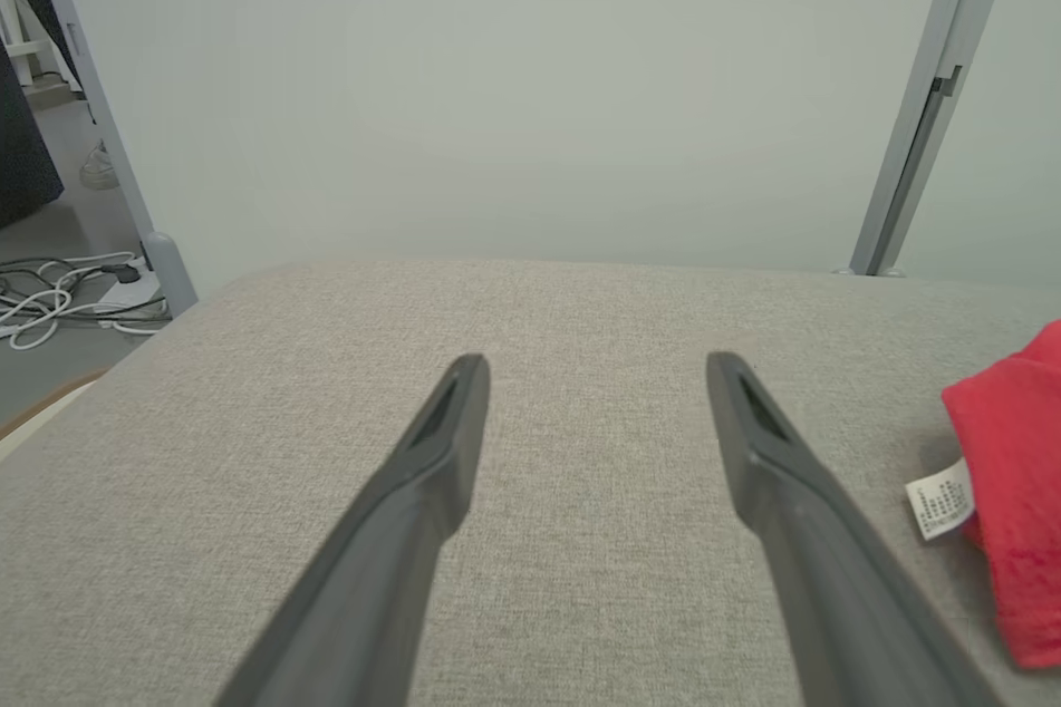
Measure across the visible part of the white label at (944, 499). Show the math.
Physical size ≈ 2.5 cm
Edges: (932, 475), (958, 527)
Size in pixels = √((958 − 932)² + (527 − 475)²) = 58 px
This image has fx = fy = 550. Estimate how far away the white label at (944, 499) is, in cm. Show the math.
Depth = focal length × physical size / size in pixels = 550 × 2.5 / 58 = 23.7 cm
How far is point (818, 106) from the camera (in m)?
0.64
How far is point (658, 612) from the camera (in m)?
0.20
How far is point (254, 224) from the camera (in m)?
0.74
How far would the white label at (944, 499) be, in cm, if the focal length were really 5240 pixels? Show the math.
Depth = focal length × physical size / size in pixels = 5240 × 2.5 / 58 = 225.9 cm
